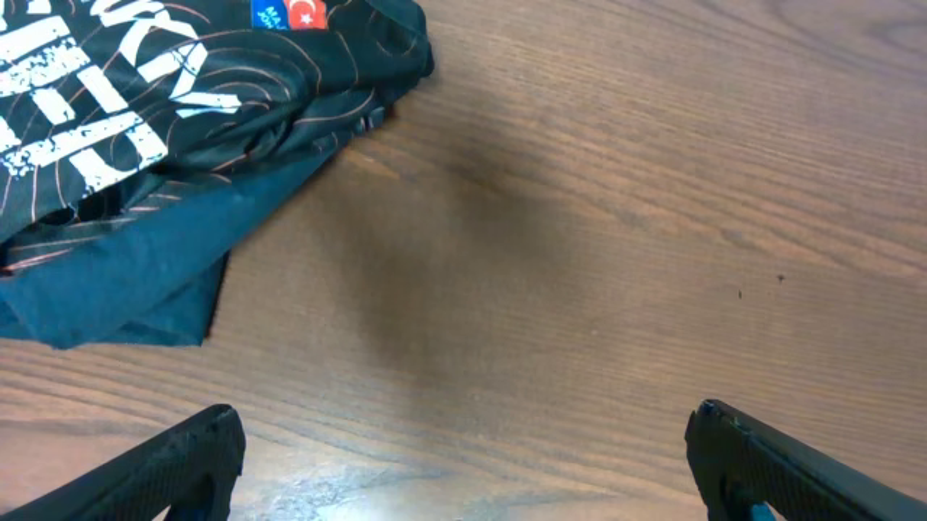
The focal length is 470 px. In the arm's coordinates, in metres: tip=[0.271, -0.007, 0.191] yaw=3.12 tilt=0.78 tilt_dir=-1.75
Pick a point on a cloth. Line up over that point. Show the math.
Cloth: at (181, 103)
Spot straight below the gripper: (413, 415)
Gap right in the picture ≈ -0.119 m
Gap up in the picture ≈ 0.139 m
Picture right, in the arm's axes = (cos(yaw), sin(yaw)) = (cos(3.12), sin(3.12)) = (-1.000, 0.022)
Picture up, in the arm's axes = (-sin(yaw), cos(yaw)) = (-0.022, -1.000)
Move = gap right · picture right + gap up · picture up = -0.119 · (-1.000, 0.022) + 0.139 · (-0.022, -1.000) = (0.116, -0.142) m
New position = tip + move = (0.271, -0.007) + (0.116, -0.142) = (0.387, -0.149) m
Length of the move = √(0.116² + (-0.142)²) = 0.183 m
Already lined up (within 0.02 m)? 0.183 ≥ 0.02, so no
